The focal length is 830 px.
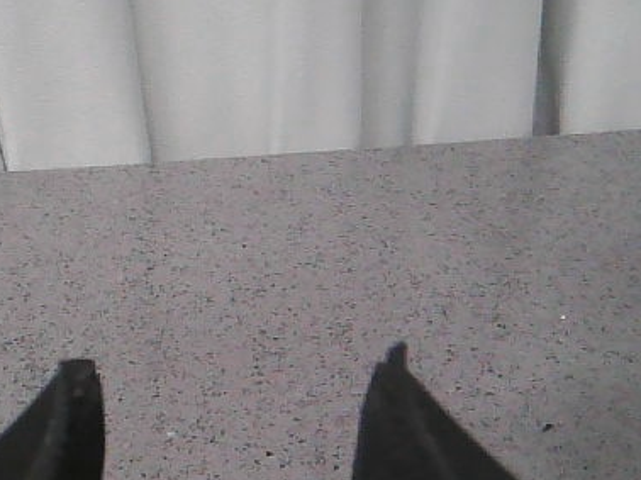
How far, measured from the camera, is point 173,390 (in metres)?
0.428

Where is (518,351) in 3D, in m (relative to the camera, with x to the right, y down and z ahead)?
(0.104, 0.059, 0.466)

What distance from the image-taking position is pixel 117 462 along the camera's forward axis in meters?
0.391

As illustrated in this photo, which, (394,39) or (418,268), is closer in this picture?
(418,268)

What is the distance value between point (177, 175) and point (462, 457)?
52.0 cm

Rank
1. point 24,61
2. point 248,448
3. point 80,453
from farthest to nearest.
point 24,61 > point 248,448 > point 80,453

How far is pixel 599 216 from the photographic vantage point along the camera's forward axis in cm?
57.6

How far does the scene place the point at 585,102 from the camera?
2.152 ft

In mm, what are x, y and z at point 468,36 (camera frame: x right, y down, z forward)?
(104, -144, 597)

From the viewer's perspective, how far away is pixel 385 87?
63.0 cm

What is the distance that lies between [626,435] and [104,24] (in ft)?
1.277

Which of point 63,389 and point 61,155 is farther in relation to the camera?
point 61,155

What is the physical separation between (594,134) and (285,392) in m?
0.363

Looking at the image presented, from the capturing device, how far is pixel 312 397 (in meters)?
0.430

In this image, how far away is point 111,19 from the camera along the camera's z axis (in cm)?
54.2

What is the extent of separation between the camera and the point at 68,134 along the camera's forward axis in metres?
0.579

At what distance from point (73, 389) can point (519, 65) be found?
0.577m

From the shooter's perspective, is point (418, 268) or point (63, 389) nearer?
point (63, 389)

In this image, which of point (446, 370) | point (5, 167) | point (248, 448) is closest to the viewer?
point (248, 448)

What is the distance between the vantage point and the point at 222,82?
0.602m

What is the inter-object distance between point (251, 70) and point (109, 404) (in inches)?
10.72

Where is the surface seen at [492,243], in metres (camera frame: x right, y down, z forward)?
(0.108, 0.002, 0.545)

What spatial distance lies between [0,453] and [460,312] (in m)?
0.419
